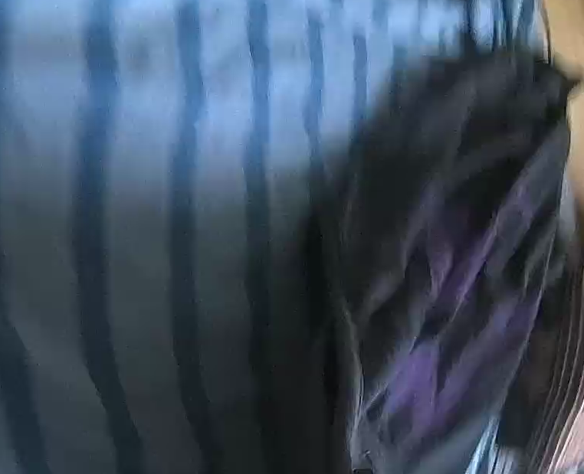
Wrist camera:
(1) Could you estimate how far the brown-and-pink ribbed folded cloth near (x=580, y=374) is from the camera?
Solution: 0.472 metres
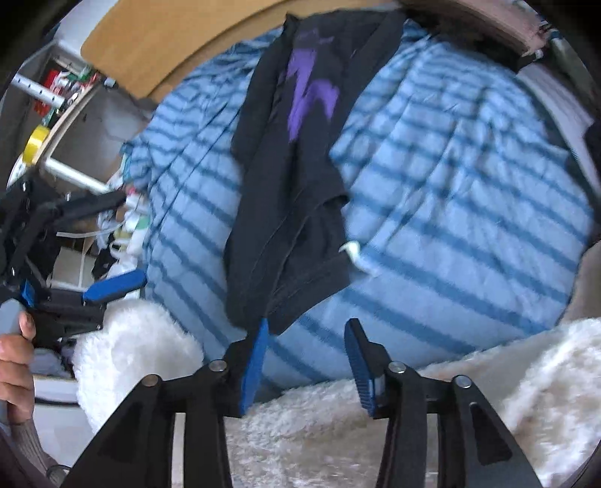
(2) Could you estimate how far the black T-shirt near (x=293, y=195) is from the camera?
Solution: 0.202 metres
